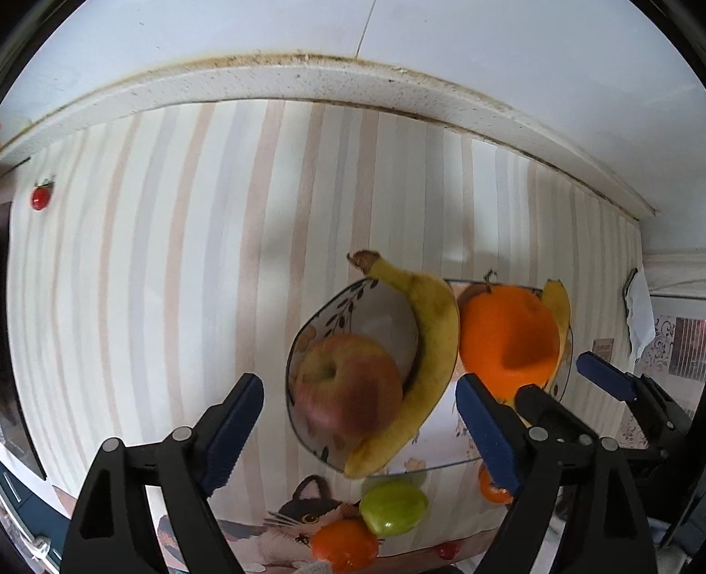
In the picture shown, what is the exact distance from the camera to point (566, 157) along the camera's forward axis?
0.740 feet

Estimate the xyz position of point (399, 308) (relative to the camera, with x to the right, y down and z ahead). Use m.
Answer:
(0.032, 0.015, 0.193)

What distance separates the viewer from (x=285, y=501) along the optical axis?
0.20 meters

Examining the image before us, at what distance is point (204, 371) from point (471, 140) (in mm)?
317

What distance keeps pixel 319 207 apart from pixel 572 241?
0.29 metres

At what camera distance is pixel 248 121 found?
7.65 inches

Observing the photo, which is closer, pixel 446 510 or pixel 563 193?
pixel 446 510

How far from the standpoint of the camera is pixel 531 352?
149mm

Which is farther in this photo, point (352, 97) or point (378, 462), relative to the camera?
point (352, 97)

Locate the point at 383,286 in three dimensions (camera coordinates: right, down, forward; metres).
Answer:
(0.021, 0.000, 0.190)

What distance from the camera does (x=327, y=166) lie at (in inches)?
8.16

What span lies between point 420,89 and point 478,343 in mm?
200

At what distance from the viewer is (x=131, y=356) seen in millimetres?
178

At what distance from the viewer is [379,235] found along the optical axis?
0.21 meters

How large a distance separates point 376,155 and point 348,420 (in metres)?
0.20

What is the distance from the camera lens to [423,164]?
0.726 ft

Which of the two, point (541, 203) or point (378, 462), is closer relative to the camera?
point (378, 462)

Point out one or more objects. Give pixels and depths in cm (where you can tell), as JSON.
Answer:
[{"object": "small red tomato", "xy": [40, 197]}, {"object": "patterned glass bowl", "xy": [311, 336]}, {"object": "green fruit", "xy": [393, 509], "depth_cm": 17.5}, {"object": "red apple", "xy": [347, 391], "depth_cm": 14.0}, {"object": "raised stone ledge", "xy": [311, 80], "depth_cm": 17.9}, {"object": "large orange", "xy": [507, 341], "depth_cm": 15.4}]
